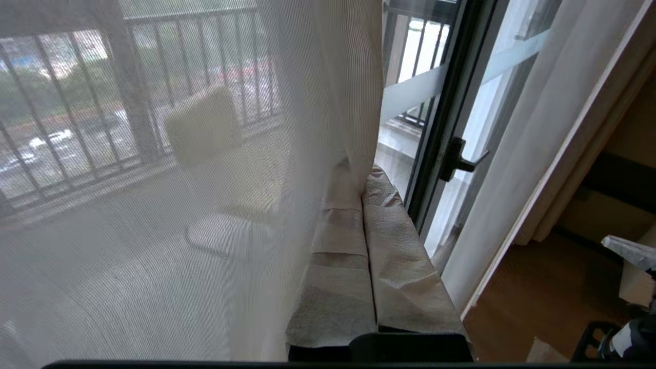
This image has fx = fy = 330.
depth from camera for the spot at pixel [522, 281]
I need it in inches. About 75.4 in from the camera.
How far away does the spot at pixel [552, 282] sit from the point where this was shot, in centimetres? 193.4 cm, roughly.
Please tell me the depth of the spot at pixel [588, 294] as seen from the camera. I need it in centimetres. The depth is 190.2 cm.
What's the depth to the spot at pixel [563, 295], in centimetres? Approximately 187.6 cm.
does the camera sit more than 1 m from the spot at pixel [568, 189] yes
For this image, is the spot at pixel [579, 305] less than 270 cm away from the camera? yes
